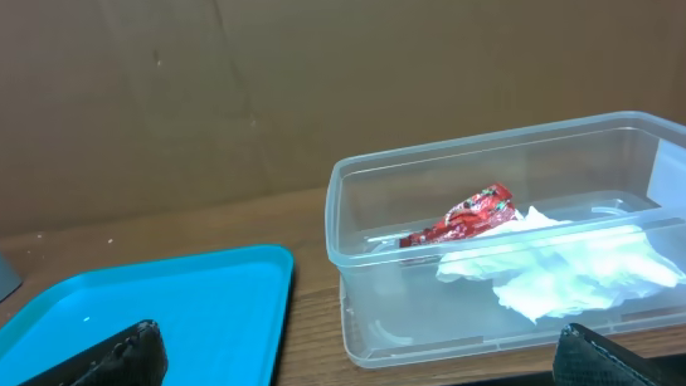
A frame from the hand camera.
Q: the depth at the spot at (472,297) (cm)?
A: Around 29.6 cm.
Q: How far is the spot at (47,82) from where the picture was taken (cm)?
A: Its depth is about 58.6 cm.
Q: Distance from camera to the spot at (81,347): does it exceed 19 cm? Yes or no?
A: Yes.
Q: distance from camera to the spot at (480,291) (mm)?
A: Estimated at 295 mm.
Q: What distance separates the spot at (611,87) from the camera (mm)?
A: I'd say 560 mm.
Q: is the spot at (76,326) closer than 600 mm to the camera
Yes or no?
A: Yes.
